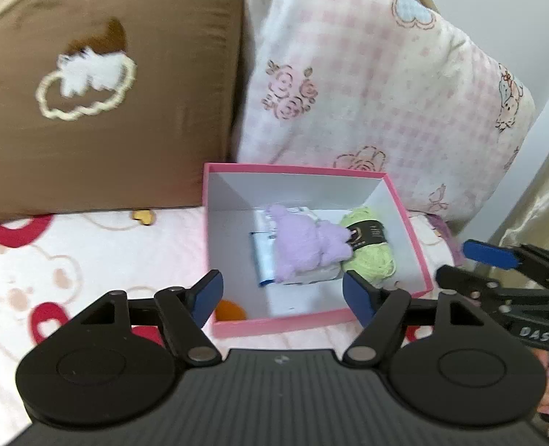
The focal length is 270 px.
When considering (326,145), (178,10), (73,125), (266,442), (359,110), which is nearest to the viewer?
(266,442)

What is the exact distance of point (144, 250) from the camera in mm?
372

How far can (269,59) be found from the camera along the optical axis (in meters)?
0.29

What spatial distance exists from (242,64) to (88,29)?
0.22 meters

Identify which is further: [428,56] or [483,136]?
[483,136]

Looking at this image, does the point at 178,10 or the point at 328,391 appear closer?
the point at 328,391

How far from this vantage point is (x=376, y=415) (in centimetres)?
4.1

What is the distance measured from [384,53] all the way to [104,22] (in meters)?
0.35

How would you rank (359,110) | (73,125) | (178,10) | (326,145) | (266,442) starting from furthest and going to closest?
(326,145) > (359,110) > (73,125) > (178,10) > (266,442)

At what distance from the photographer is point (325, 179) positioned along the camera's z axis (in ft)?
1.35

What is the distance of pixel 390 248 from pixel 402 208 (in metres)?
0.07

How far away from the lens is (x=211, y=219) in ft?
1.40

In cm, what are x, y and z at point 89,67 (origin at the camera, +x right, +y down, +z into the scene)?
(-22.3, -18.2, 22.5)

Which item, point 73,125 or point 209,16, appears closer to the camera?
point 209,16

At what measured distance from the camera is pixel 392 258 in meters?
0.38

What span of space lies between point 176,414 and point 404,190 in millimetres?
515

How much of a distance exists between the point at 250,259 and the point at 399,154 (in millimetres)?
302

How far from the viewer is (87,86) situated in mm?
238

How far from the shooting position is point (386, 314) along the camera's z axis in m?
0.08

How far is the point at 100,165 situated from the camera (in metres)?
0.31

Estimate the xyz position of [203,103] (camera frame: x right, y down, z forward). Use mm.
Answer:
(-89, -148, 305)

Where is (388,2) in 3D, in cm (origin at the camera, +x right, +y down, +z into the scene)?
(14.0, -27.2, 22.8)

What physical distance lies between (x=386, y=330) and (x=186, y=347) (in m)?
0.06
